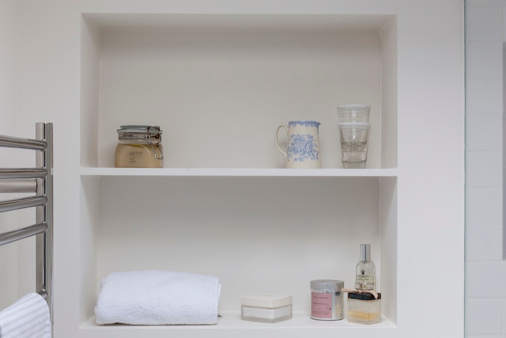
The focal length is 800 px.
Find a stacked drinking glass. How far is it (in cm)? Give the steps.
Position in the image: (353, 134)
Opposite edges: (353, 104), (354, 167)
Span in pixels = √((354 - 353)² + (167 - 104)²) = 63 px
Real span ≈ 13.6 cm
Depth = focal length · real span / span in pixels = 800 · 13.6 / 63 = 172.7 cm
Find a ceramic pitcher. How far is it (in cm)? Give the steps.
Position in the image: (301, 144)
Opposite edges: (296, 121), (306, 168)
Span in pixels = √((306 - 296)² + (168 - 121)²) = 48 px
Real span ≈ 10.4 cm
Depth = focal length · real span / span in pixels = 800 · 10.4 / 48 = 173.3 cm
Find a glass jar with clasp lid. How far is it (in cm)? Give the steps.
Position in the image: (139, 147)
Opposite edges: (116, 149), (161, 145)
Span in pixels = √((161 - 116)² + (149 - 145)²) = 45 px
Real span ≈ 9.7 cm
Depth = focal length · real span / span in pixels = 800 · 9.7 / 45 = 172.4 cm
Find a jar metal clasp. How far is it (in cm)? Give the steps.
Position in the image: (156, 144)
Opposite edges: (150, 126), (160, 159)
Span in pixels = √((160 - 150)² + (159 - 126)²) = 34 px
Real span ≈ 7.3 cm
Depth = focal length · real span / span in pixels = 800 · 7.3 / 34 = 171.8 cm
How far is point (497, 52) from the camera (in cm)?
148.5
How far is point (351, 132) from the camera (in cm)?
171.4
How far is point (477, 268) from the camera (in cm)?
153.0
